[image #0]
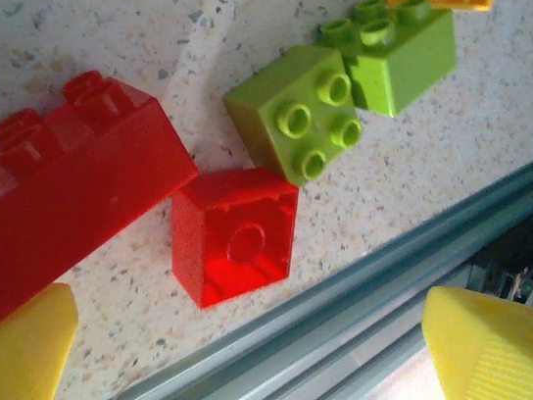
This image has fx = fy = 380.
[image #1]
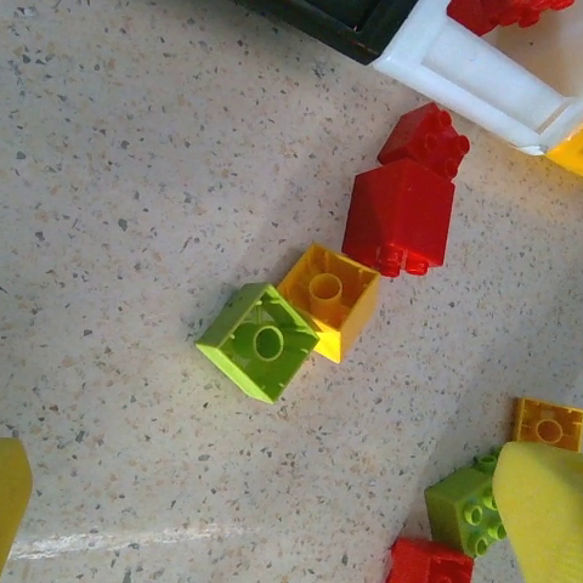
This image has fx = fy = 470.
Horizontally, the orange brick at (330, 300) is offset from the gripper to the right.
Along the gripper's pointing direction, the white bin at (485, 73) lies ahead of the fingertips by 163 mm.
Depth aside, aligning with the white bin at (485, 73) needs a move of 98 mm right and 64 mm up.
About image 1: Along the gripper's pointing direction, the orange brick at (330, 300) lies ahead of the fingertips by 95 mm.
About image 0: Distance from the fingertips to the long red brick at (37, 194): 54 mm.
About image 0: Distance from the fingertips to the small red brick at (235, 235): 19 mm.
